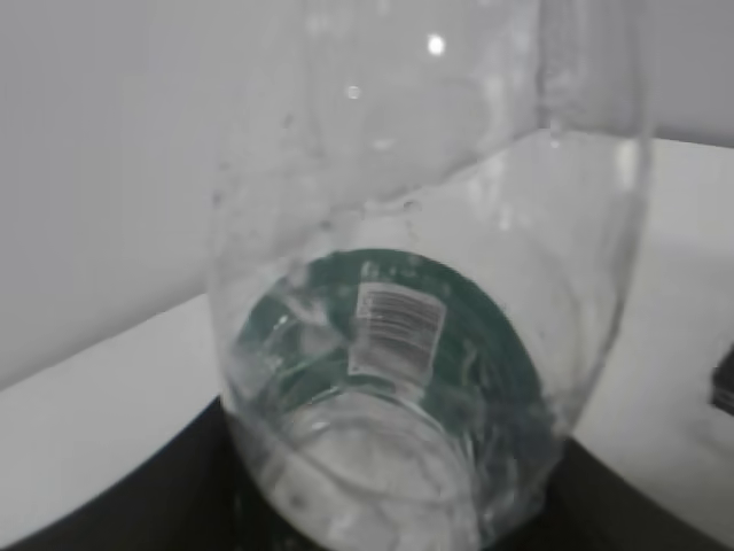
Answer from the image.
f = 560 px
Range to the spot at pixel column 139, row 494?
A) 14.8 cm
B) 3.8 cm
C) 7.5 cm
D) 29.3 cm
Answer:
C
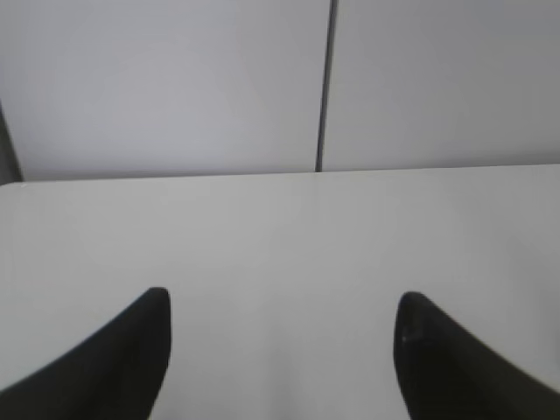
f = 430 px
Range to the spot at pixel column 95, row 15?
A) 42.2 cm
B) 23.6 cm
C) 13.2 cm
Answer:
A
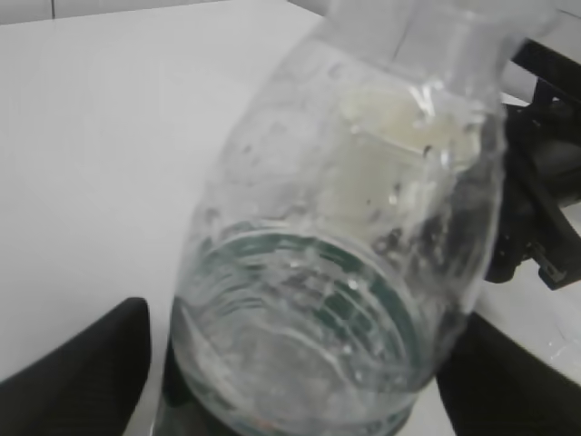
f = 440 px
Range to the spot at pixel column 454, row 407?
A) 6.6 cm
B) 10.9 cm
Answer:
B
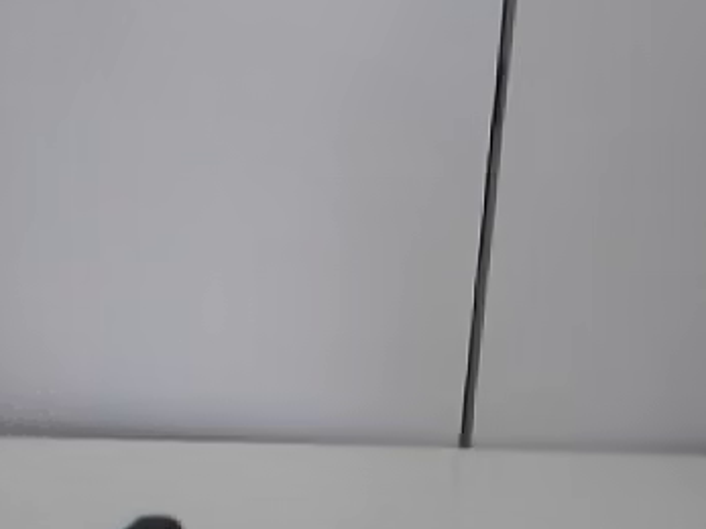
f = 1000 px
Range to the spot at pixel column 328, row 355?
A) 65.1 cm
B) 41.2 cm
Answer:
A
